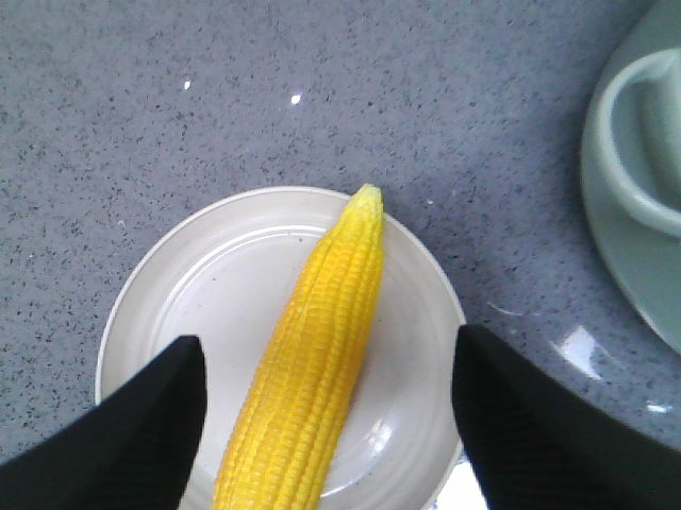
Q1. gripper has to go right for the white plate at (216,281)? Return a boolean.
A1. false

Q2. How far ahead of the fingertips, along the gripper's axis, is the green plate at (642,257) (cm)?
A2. 11.1 cm

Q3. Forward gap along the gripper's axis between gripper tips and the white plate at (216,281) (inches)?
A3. 6.6 in

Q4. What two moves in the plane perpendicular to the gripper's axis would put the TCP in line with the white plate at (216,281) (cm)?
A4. left by 6.1 cm, down by 6.3 cm

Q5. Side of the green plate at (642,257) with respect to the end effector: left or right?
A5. right

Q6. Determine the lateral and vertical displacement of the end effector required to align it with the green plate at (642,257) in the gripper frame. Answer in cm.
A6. right by 14.1 cm, down by 2.5 cm

